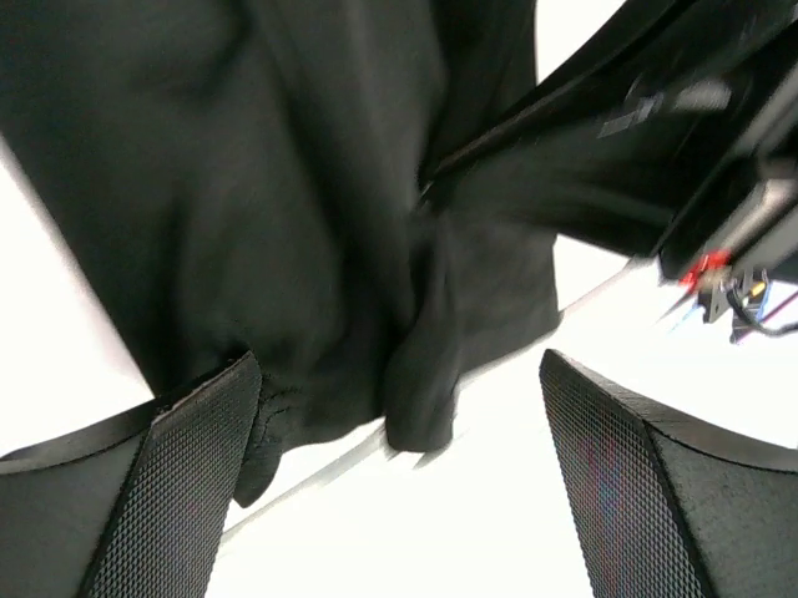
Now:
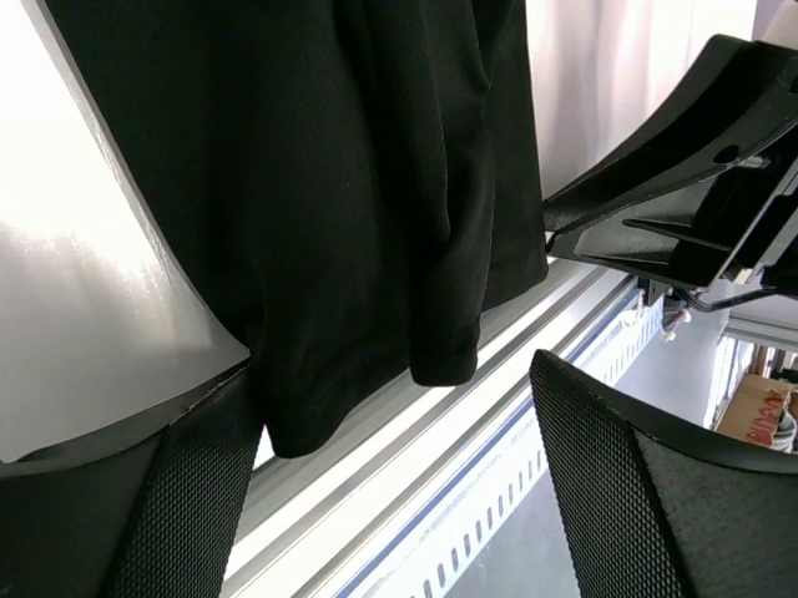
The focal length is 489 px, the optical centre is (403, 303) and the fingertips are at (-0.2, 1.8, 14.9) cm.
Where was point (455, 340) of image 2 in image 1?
[428, 409]
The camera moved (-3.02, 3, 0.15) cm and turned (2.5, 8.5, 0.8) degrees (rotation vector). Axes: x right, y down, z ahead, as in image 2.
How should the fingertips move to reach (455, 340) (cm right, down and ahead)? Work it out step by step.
Match in image 1: (428, 409)
Lens distortion: small
Without the rotation = (428, 409) rotated by (-2.5, -8.5, -0.8) degrees = (357, 432)
Disparity in x = 357 - 455 = -98 px
Pixels from centre = 357 - 403 = -46 px
Depth = (focal length · move right - pixels from centre · move ahead) / disparity = (489 · (-3.02) - (-46) · 0.15) / (-98) = (-1476.78 - (-6.9)) / (-98) = -1469.88 / (-98) = 15.0 cm
Right of the camera = (x - centre x) · depth / focal length = (455 - 403) · 15.0 / 489 = 1.6 cm
Down from the camera = (y - centre y) · depth / focal length = (340 - 303) · 15.0 / 489 = 1.1 cm
From the fingertips = (right, down, depth) - fingertips = (1.6, 1.1, 15.0) - (-0.2, 1.8, 14.9) = (1.8, -0.7, 0.1) cm
Between the fingers? maybe
